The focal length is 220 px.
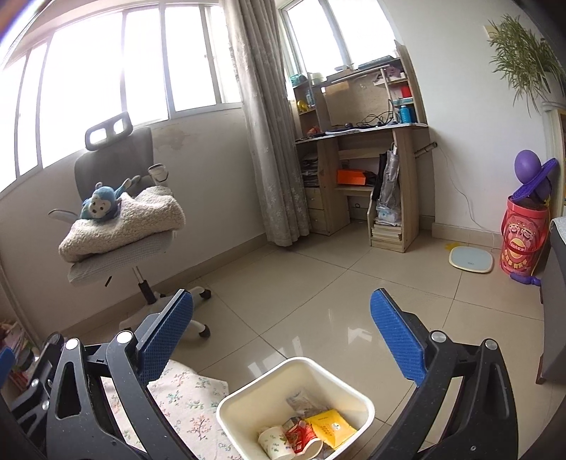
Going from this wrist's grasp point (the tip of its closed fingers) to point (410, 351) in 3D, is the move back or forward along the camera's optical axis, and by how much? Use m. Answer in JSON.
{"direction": "back", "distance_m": 0.062}

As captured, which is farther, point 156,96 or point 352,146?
point 352,146

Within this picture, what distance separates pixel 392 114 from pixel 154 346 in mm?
1514

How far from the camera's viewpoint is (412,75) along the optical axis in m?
0.88

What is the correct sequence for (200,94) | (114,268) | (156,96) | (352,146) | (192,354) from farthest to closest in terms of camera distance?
(352,146)
(200,94)
(156,96)
(192,354)
(114,268)

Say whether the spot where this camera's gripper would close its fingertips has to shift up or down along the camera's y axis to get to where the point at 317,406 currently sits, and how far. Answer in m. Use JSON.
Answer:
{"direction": "down", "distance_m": 0.359}

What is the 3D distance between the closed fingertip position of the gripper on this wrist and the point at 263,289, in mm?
1044

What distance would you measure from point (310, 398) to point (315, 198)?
1322 mm

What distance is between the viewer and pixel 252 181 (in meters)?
1.57

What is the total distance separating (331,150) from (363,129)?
0.48m

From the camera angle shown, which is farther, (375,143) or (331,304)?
(375,143)

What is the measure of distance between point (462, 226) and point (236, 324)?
4.516ft

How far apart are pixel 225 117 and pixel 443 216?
1.60m

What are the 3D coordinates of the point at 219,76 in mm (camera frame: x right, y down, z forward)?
(-472, -1155, 1282)

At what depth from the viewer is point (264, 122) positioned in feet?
3.97

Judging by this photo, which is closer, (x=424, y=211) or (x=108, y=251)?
(x=108, y=251)

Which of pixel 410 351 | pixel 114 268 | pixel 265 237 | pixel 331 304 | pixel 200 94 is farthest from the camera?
pixel 265 237

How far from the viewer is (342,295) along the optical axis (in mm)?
948

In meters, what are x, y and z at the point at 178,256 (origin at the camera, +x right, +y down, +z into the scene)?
(-0.683, 0.164, 1.313)

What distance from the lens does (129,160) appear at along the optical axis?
2.926ft

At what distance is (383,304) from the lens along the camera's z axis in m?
0.10

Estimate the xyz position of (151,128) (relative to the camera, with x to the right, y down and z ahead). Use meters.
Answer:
(-0.821, -0.642, 1.073)

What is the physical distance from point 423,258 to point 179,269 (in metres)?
1.50

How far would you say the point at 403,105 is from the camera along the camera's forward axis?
3.290ft

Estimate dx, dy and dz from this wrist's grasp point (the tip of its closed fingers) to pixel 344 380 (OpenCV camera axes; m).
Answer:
(0.191, 0.430, 0.418)

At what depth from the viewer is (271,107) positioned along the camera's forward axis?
1223 mm

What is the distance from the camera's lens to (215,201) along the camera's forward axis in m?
1.43
